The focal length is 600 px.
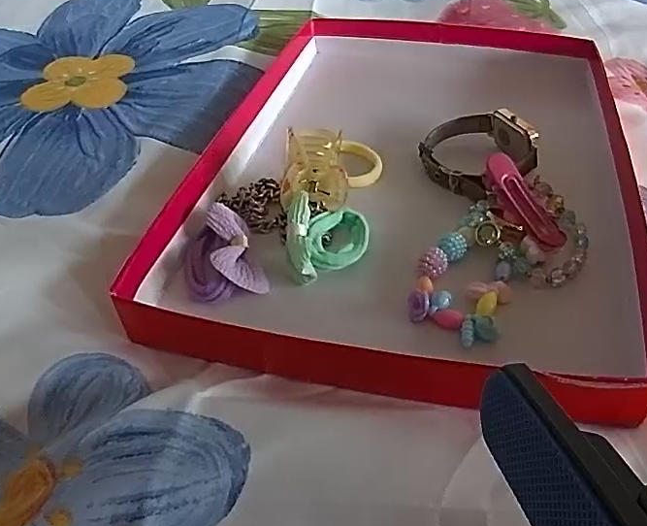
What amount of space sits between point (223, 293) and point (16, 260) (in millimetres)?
103

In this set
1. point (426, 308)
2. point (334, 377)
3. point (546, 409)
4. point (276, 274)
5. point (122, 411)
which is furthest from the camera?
point (276, 274)

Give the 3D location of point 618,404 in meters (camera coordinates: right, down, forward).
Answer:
(0.104, 0.051, 0.188)

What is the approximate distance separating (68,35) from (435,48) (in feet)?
0.932

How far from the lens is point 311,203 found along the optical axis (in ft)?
0.931

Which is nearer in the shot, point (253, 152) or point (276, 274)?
point (276, 274)

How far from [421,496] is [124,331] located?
0.136 m

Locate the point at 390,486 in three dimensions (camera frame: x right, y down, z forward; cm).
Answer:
(2.1, 6.6, 16.8)

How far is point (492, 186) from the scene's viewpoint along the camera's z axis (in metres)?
0.282

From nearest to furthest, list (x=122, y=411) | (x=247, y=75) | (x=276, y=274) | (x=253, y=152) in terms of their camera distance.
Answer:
(x=122, y=411), (x=276, y=274), (x=253, y=152), (x=247, y=75)

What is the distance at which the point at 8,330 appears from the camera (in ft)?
0.739

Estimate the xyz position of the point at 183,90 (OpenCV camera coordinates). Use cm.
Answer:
(-8.8, -11.0, 36.5)

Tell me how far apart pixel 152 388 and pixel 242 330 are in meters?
0.039

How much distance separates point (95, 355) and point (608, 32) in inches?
17.59

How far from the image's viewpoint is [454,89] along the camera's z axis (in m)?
0.379

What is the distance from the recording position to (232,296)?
0.258 metres

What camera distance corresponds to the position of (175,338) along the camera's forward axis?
22.7 cm

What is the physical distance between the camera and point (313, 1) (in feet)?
1.572

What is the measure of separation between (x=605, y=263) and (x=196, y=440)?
193mm

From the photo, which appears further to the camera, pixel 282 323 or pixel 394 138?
pixel 394 138

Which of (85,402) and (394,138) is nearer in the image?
(85,402)

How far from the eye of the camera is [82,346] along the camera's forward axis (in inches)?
8.86

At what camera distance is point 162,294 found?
0.831 feet
